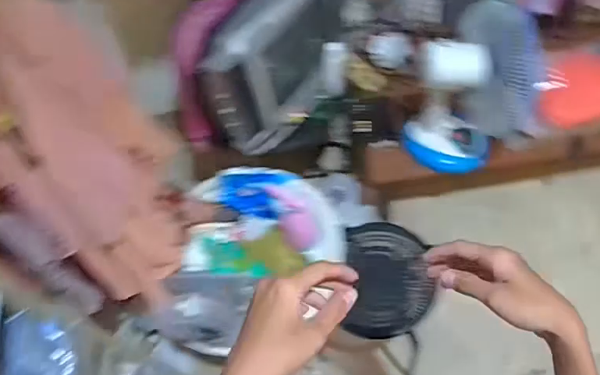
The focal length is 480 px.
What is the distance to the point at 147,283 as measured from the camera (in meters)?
0.94

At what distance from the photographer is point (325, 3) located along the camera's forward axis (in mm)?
1208

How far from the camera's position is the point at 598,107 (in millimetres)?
1351

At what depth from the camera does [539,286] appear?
1.240ft

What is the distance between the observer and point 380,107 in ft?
4.66

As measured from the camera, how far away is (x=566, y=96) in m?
1.37

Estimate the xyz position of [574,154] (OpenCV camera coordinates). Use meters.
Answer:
(0.960, -0.117, 1.492)

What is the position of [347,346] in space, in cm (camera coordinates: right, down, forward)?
(15.0, 51.5, 149.7)

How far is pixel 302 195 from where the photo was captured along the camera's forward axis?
1079 millimetres

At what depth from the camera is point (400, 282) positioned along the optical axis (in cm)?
102.8

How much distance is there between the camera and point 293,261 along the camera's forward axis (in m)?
1.01
